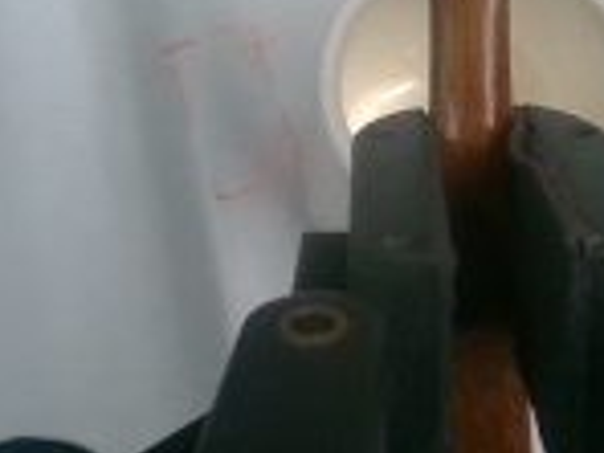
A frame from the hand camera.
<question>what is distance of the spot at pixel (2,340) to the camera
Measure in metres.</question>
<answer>0.214 m</answer>
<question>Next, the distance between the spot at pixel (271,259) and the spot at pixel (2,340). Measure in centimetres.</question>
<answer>6.4 cm</answer>
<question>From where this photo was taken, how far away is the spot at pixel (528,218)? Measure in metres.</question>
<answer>0.086 m</answer>
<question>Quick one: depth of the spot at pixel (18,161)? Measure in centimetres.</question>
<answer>22.3 cm</answer>
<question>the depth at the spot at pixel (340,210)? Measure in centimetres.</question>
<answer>22.2 cm</answer>
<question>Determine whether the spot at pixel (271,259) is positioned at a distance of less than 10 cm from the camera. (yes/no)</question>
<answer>No</answer>
